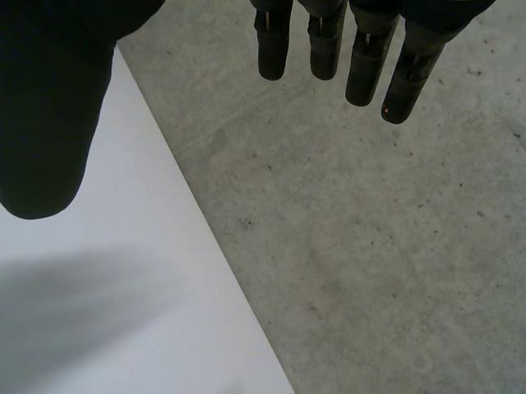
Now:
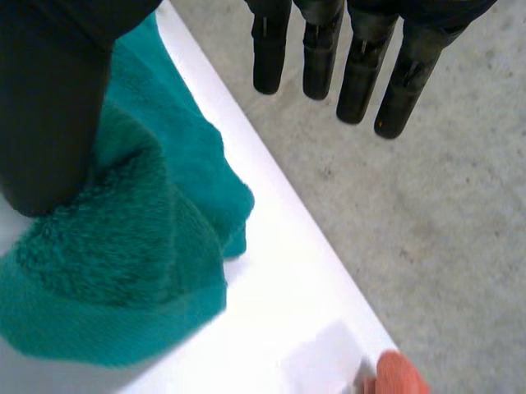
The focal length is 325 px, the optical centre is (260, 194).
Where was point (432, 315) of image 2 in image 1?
[334, 372]
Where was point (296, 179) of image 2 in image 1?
[217, 226]
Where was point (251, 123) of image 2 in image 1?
[179, 165]
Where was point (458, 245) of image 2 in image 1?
[360, 304]
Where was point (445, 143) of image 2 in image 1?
[355, 207]
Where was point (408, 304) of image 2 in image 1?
[313, 359]
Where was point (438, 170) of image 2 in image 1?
[348, 231]
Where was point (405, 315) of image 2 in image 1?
[310, 371]
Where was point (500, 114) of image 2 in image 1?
[402, 187]
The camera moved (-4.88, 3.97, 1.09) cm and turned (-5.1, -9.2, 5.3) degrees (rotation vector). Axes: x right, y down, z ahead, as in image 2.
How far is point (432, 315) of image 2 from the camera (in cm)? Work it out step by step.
Match in image 1: (334, 372)
Lens distortion: small
With the camera's turn undone = (334, 372) rotated by (5.1, 9.2, -5.3) degrees = (402, 334)
Parallax in x = 402 − 432 = -30 px
Pixels from centre = 402 − 260 = 142 px
Depth = (focal length × move right − pixels from centre × move ahead) ÷ parallax = (325 × (-4.88) − 142 × 1.09) ÷ (-30) = (-1586 − 154.78) ÷ (-30) = -1740.78 ÷ (-30) = 58.0 cm
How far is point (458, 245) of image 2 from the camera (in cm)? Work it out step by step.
Match in image 1: (360, 304)
Lens distortion: small
With the camera's turn undone = (360, 304) rotated by (5.1, 9.2, -5.3) degrees = (426, 266)
Parallax in x = 426 − 458 = -32 px
Pixels from centre = 426 − 260 = 166 px
Depth = (focal length × move right − pixels from centre × move ahead) ÷ parallax = (325 × (-4.88) − 166 × 1.09) ÷ (-32) = (-1586 − 180.94) ÷ (-32) = -1766.94 ÷ (-32) = 55.2 cm
